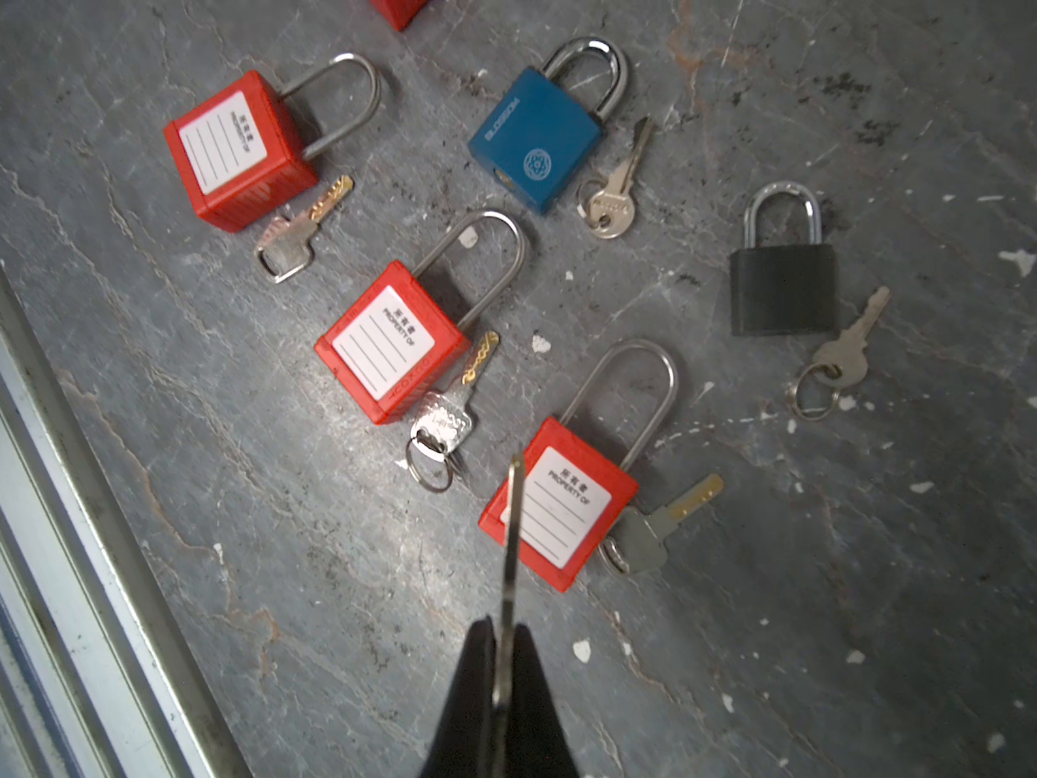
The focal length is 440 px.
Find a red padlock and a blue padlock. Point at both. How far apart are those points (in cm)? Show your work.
Red padlock: at (580, 491), depth: about 15.2 cm
Blue padlock: at (537, 137), depth: about 16.2 cm
Difference across the image: about 12.0 cm
Depth difference = 16.2 - 15.2 = 1.0 cm
Total distance = sqrt(difference across the image^2 + depth difference^2) = sqrt(12.0^2 + 1.0^2) = 12.0 cm
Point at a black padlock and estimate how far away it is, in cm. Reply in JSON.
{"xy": [785, 279], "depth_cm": 15.4}
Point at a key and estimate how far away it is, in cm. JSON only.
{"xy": [285, 251], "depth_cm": 18.7}
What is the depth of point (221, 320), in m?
0.192
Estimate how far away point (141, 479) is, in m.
0.197
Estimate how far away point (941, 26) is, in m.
0.157
